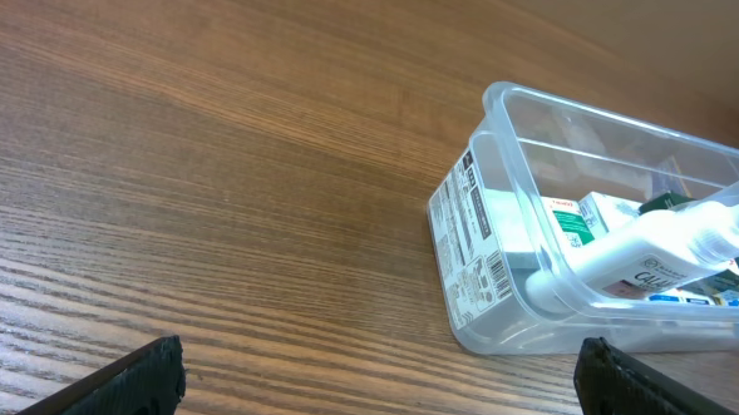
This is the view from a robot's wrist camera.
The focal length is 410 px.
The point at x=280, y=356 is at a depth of 196 millimeters.
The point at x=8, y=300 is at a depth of 171 millimeters.
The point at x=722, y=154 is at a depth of 296 millimeters.
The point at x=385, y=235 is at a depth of 259 millimeters.
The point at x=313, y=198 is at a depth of 255 millimeters.
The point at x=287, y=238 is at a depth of 233 millimeters.
